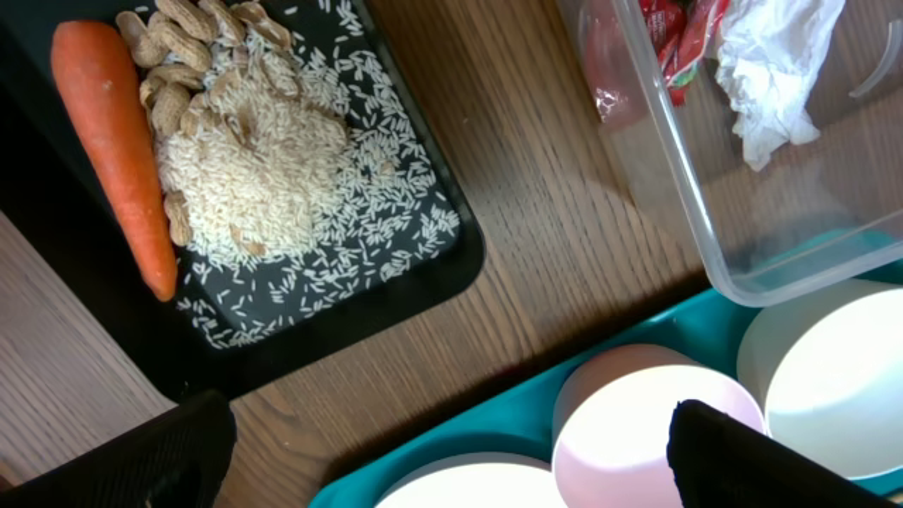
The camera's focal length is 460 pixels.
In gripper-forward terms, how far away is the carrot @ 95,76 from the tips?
About 0.138 metres, forward only.

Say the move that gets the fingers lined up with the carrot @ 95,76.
Move 0.154 metres left and 0.055 metres up.

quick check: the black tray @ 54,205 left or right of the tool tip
My answer: left.

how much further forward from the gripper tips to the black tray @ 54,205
0.139 metres in the pointing direction.

